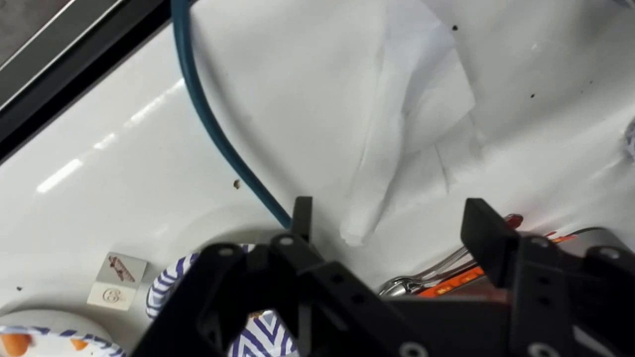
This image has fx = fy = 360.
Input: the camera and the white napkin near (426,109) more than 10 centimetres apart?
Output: yes
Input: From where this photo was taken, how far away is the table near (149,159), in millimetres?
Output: 245 millimetres
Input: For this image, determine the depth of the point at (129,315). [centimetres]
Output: 33.4 centimetres
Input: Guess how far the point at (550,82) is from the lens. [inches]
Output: 9.9 inches
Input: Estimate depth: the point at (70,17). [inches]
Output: 7.5 inches
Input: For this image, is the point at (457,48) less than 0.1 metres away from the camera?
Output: no
